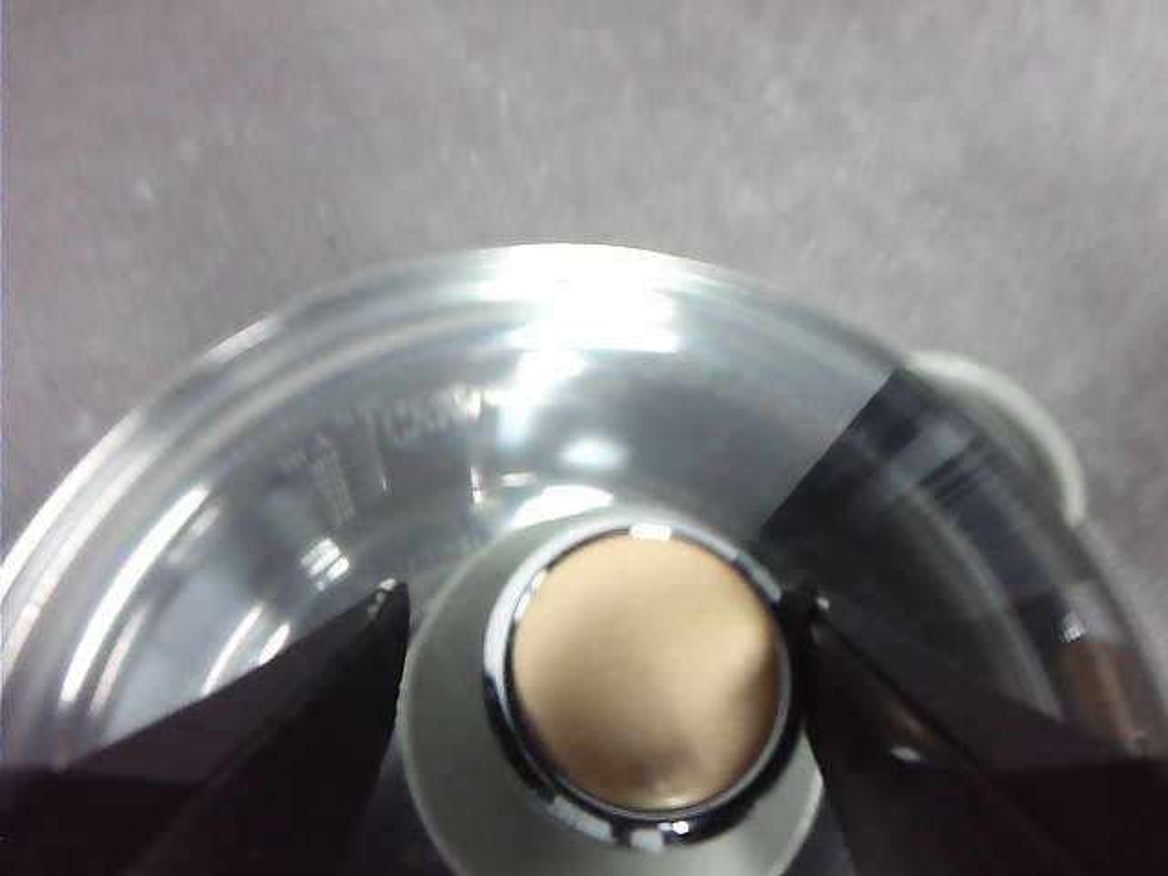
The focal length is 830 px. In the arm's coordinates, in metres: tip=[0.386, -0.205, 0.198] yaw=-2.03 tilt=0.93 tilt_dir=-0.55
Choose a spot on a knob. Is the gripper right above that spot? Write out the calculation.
Knob: at (643, 703)
Where the gripper would land: (597, 606)
Error right in the image ≈ 0.005 m
Error up in the image ≈ -0.017 m
Image right, in the arm's axes = (cos(yaw), sin(yaw)) = (cos(-2.03), sin(-2.03)) = (-0.443, -0.896)
Image up, in the arm's axes = (-sin(yaw), cos(yaw)) = (0.896, -0.443)
Move = error right * image right + error up * image up = 0.005 * (-0.443, -0.896) + (-0.017) * (0.896, -0.443) = (-0.017, 0.003) m
New position = tip + move = (0.386, -0.205) + (-0.017, 0.003) = (0.369, -0.202) m
Distance to move = sqrt((-0.017)^2 + 0.003^2) = 0.017 m
Lined up (within 0.02 m)? 0.017 < 0.02, so yes
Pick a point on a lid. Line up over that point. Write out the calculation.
Lid: at (457, 438)
Where the gripper would land: (597, 606)
Error right in the image ≈ -0.031 m
Error up in the image ≈ 0.073 m
Image right, in the arm's axes = (cos(yaw), sin(yaw)) = (cos(-2.03), sin(-2.03)) = (-0.443, -0.896)
Image up, in the arm's axes = (-sin(yaw), cos(yaw)) = (0.896, -0.443)
Move = error right * image right + error up * image up = -0.031 * (-0.443, -0.896) + 0.073 * (0.896, -0.443) = (0.079, -0.005) m
New position = tip + move = (0.386, -0.205) + (0.079, -0.005) = (0.465, -0.210) m
Distance to move = sqrt(0.079^2 + (-0.005)^2) = 0.079 m
Lined up already (within 0.02 m)? 0.079 >= 0.02, so no
